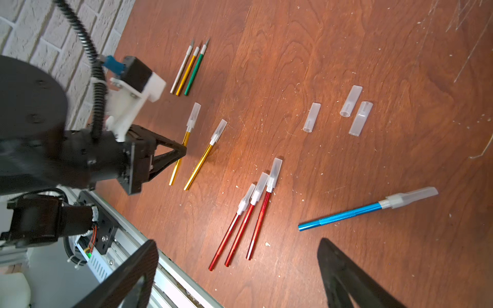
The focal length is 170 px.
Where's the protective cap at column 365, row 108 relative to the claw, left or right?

right

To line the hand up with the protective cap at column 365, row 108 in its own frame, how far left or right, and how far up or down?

157 millimetres to the right; 36 millimetres up

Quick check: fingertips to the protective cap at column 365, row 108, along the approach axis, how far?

approx. 154 millimetres

